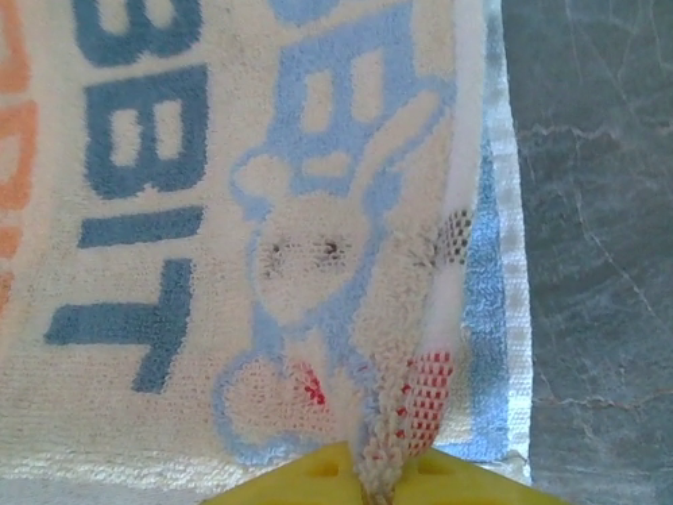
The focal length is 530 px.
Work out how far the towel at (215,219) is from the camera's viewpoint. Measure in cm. about 14.2 cm
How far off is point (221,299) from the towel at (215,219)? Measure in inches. about 0.8 in
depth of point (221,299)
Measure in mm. about 135 mm
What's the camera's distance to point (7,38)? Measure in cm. about 17.1 cm
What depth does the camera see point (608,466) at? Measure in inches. about 5.2 in
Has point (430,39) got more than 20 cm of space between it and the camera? no
